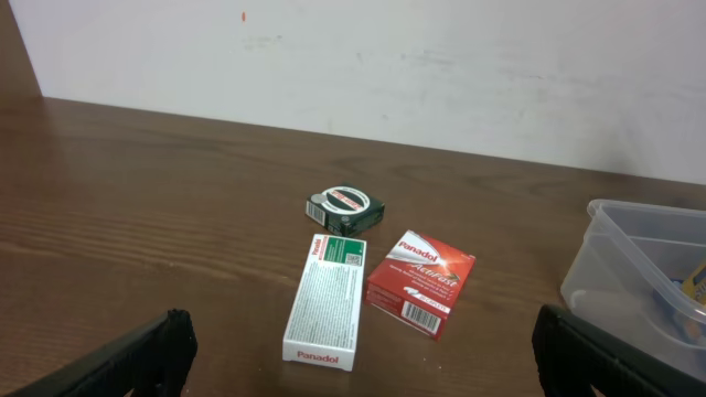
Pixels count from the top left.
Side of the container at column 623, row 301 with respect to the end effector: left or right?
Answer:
Right
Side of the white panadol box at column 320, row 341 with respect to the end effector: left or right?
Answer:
Left
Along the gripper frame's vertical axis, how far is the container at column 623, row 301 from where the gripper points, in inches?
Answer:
Down: 4.4 in
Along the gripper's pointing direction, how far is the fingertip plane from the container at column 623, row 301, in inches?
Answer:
5.2 in
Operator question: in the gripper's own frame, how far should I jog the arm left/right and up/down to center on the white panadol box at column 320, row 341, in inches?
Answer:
Left: 0.9 in / down: 4.9 in
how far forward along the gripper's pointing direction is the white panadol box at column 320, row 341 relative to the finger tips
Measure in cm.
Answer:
10.8 cm
